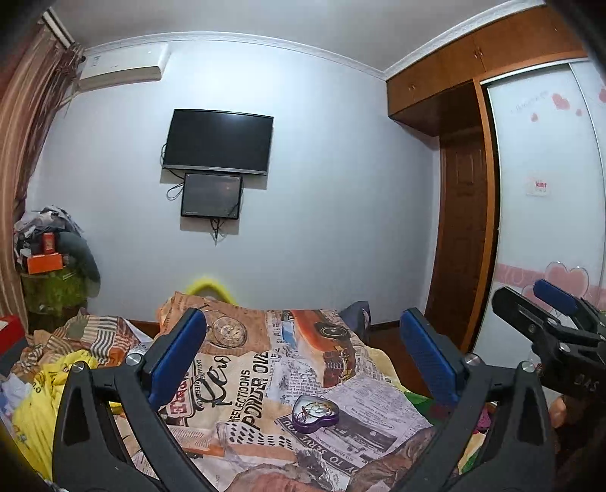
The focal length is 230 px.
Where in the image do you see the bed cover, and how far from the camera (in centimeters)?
[242,382], 49.1 centimeters

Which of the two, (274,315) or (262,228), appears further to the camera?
(262,228)

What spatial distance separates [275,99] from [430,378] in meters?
1.884

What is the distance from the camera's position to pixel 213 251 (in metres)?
1.528

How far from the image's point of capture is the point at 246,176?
1.544 metres

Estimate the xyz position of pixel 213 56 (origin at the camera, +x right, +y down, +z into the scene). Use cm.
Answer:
(-72.9, -150.4, 130.8)

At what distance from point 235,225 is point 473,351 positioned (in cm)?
177.6

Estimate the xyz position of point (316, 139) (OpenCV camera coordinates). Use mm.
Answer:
(94, -808, 1676)

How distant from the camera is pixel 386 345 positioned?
186.4cm

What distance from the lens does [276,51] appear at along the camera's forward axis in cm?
146.8

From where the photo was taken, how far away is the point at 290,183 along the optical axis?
1.652m

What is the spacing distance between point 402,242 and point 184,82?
2337mm

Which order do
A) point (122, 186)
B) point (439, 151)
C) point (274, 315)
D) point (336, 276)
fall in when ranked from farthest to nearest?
1. point (439, 151)
2. point (336, 276)
3. point (122, 186)
4. point (274, 315)

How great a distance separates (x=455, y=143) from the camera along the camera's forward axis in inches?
72.00

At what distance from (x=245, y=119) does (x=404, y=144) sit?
1488 millimetres

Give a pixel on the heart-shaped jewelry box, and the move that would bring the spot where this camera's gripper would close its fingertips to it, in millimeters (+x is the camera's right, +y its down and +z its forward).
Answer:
(315, 413), offset (25, 327, 272)

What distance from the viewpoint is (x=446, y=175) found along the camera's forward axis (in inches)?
78.17

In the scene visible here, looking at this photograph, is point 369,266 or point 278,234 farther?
point 369,266

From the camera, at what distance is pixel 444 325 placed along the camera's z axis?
6.220 feet
